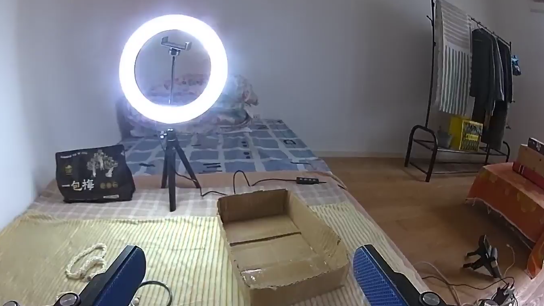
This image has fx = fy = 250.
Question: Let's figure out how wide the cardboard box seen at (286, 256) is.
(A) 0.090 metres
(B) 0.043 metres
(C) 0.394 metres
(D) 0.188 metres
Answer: (D)

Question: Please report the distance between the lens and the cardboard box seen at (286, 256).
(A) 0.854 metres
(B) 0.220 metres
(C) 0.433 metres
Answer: (C)

